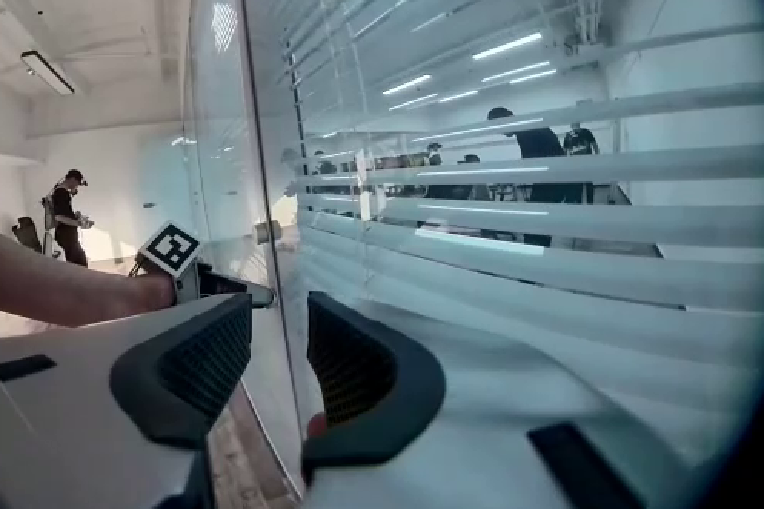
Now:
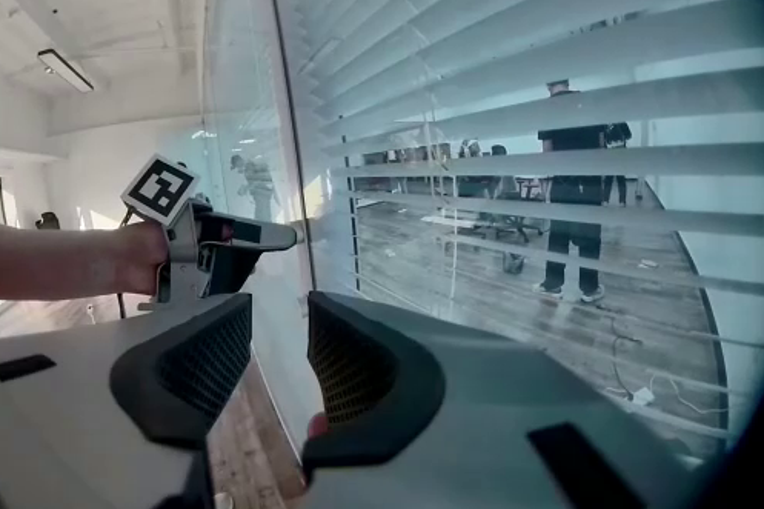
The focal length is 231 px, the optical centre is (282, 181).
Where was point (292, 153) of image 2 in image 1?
[258, 161]
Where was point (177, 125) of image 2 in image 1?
[157, 131]
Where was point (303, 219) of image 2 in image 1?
[267, 221]
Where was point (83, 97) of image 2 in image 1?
[64, 100]
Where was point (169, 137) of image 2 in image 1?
[149, 143]
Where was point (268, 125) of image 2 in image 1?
[243, 134]
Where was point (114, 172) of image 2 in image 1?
[92, 179]
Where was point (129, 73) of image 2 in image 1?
[111, 77]
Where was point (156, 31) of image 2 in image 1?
[139, 37]
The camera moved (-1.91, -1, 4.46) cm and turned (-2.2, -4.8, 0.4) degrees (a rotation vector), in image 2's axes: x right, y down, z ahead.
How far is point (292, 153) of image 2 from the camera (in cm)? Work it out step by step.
Same point in image 1: (258, 161)
Lens distortion: small
With the camera's turn undone = (258, 161) rotated by (2.2, 4.8, -0.4) degrees = (277, 152)
Disparity in x = 277 - 292 = -15 px
Pixels from centre = 277 - 282 = -5 px
Depth = (focal length × move right - pixels from centre × move ahead) / disparity = (231 × (-1.91) - (-5) × 4.46) / (-15) = (-441.21 - (-22.3)) / (-15) = -418.91 / (-15) = 27.9 cm
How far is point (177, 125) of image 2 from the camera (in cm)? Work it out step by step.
Same point in image 1: (157, 131)
Lens distortion: too large to triangulate
Depth by eye ≈ 409.9 cm
